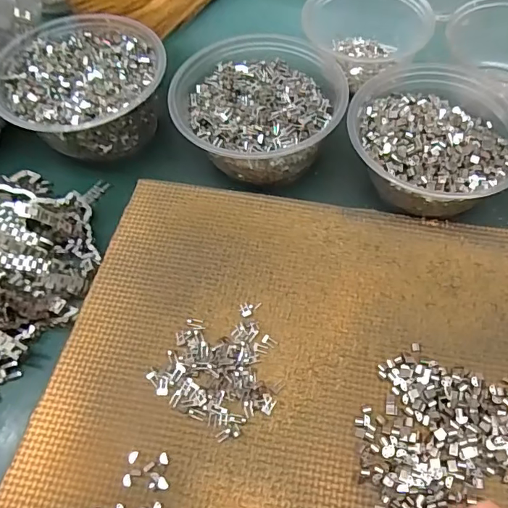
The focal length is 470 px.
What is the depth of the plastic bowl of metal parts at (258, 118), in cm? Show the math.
Edge pixels: (167, 101), (349, 101)
Actual size ≈ 15.3 cm
Size in the image = 349 - 167 = 182 px
Depth = focal length · actual size / size in the image = 470 · 15.3 / 182 = 39.5 cm
